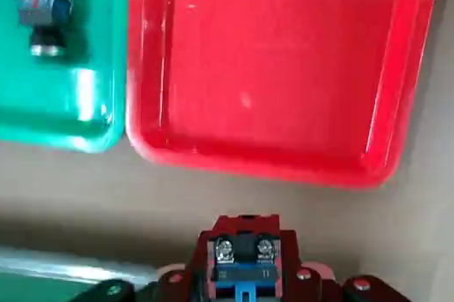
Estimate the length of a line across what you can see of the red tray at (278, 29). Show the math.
True span ≈ 26.2 cm
Edge pixels: (129, 44), (421, 52)
Span in pixels = √((421 - 129)² + (52 - 44)²) = 292 px
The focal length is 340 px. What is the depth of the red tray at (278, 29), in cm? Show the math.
Distance from the camera = focal length × true span / span in pixels = 340 × 26.2 / 292 = 30.5 cm
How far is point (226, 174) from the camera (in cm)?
35.9
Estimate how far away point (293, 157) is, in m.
0.335
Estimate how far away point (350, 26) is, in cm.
31.7
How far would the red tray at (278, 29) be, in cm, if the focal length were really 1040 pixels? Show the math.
Distance from the camera = focal length × true span / span in pixels = 1040 × 26.2 / 292 = 93.3 cm
